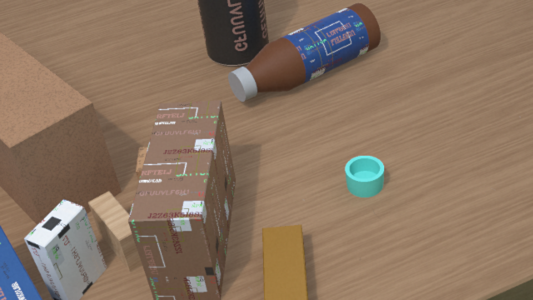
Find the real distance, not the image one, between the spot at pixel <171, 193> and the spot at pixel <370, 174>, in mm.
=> 188 millimetres
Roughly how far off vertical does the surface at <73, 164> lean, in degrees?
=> 0 degrees
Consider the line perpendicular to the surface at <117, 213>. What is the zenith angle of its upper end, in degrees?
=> 0 degrees
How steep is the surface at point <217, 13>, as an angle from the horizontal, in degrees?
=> 90 degrees
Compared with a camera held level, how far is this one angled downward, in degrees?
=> 40 degrees
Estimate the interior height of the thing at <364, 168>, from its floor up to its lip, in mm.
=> 14 millimetres
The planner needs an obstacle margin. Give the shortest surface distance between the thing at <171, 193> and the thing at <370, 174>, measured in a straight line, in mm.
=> 93 millimetres
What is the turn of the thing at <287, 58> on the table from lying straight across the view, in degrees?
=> 34 degrees
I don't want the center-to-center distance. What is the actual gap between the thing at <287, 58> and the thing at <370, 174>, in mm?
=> 121 millimetres
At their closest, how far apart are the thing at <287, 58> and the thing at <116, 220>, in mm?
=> 166 millimetres
